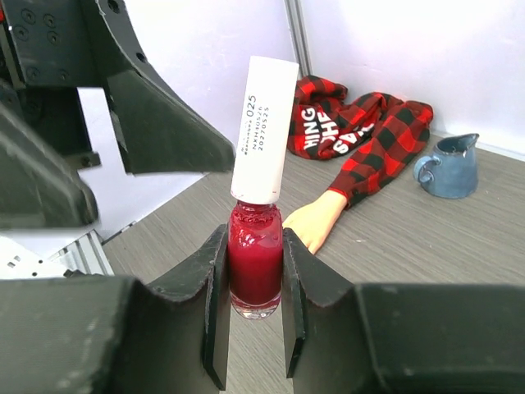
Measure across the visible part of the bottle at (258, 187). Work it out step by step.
True size ≈ 1.6 cm
Edges: (231, 186), (279, 189)
Size in the image = √((279 − 231)² + (189 − 186)²) = 48 px
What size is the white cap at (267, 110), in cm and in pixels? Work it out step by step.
True size ≈ 4.3 cm
Edges: (253, 203), (275, 59)
Size in the image = √((275 − 253)² + (203 − 59)²) = 146 px
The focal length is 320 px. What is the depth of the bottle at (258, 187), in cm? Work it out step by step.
Distance = focal length × true size / size in the image = 320 × 1.6 / 48 = 10.7 cm
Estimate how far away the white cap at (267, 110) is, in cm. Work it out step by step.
Distance = focal length × true size / size in the image = 320 × 4.3 / 146 = 9.4 cm
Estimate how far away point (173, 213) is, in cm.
74.3
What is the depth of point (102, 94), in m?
0.670
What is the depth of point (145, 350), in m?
0.043
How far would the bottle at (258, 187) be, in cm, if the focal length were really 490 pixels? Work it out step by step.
Distance = focal length × true size / size in the image = 490 × 1.6 / 48 = 16.3 cm
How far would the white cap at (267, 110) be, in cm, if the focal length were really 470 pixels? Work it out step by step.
Distance = focal length × true size / size in the image = 470 × 4.3 / 146 = 13.8 cm
